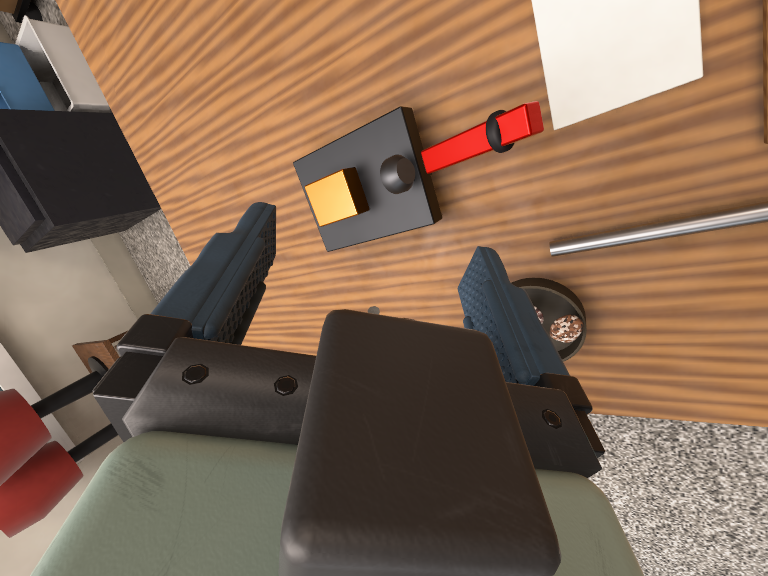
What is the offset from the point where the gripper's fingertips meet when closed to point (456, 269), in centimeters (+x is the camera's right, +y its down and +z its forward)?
(9.4, -0.4, 23.9)

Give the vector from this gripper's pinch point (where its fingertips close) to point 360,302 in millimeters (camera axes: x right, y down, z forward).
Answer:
(-32, 41, 337)

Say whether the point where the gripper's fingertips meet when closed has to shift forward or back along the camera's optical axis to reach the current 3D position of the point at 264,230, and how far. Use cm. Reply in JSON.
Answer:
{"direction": "back", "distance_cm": 2.8}

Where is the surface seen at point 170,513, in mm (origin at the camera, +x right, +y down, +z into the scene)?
(-31, 33, 46)

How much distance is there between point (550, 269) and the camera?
34.4 cm

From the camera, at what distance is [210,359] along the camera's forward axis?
0.07 m

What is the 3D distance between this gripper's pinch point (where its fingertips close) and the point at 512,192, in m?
0.24

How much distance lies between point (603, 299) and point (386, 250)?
0.25m

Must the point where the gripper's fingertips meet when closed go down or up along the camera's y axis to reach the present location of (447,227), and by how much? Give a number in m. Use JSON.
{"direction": "up", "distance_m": 0.053}

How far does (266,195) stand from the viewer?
500mm

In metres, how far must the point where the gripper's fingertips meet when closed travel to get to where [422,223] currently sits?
0.20

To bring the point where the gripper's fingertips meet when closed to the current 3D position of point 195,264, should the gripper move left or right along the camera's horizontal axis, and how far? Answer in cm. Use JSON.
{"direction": "left", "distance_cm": 5.6}

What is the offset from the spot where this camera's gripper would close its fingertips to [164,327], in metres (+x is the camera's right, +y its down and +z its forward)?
(-0.051, 0.028, -0.077)

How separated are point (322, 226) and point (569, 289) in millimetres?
284

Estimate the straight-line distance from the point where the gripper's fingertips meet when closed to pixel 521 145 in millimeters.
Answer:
240

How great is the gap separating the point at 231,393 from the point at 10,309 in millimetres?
2963

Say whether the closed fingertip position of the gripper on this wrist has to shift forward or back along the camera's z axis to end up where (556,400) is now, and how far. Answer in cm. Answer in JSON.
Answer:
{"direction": "back", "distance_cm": 7.8}

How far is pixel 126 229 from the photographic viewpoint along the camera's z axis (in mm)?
2353

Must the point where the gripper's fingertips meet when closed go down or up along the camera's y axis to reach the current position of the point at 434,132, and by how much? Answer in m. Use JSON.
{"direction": "up", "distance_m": 0.150}

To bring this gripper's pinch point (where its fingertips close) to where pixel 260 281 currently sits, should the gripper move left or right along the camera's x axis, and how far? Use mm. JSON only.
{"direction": "left", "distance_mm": 48}
